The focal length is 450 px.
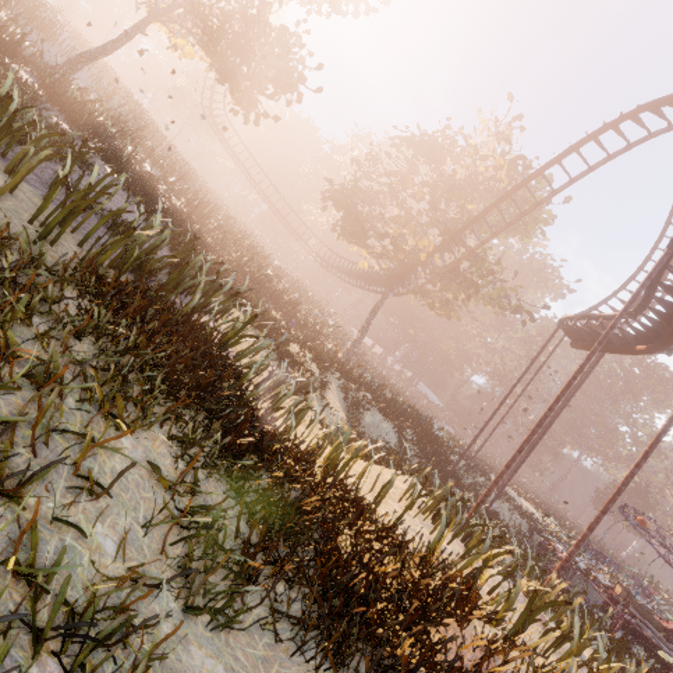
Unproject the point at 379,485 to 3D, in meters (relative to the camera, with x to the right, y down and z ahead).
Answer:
(0.88, 3.22, 10.20)

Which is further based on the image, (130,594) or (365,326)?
(365,326)

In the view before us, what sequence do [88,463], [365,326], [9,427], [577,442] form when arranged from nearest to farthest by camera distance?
[9,427]
[88,463]
[365,326]
[577,442]

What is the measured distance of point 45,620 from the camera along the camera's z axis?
1.96 metres

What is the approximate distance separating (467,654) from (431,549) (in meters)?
1.47

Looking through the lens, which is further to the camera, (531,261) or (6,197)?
(531,261)

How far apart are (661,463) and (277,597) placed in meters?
79.7

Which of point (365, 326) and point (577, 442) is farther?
point (577, 442)

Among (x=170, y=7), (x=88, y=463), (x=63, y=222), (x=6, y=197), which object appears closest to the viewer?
(x=88, y=463)

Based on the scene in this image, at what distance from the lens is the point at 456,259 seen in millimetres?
28144

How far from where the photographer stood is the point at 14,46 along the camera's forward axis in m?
14.2

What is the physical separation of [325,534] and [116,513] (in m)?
3.65

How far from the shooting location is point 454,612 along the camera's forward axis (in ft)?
18.8

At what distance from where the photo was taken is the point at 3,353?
2.68 meters

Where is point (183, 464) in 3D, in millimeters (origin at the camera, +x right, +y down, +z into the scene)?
(-1464, 1194, 4190)

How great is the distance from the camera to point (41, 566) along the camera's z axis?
6.86 feet

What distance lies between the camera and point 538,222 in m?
30.6

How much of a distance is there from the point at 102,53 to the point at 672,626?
3589 centimetres

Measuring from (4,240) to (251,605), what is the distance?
13.9 feet

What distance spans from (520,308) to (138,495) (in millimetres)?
33336

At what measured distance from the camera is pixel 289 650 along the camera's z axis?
3815mm

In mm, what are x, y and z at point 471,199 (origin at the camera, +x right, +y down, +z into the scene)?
(9236, -9625, 31386)

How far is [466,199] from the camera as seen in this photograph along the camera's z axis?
91.3ft
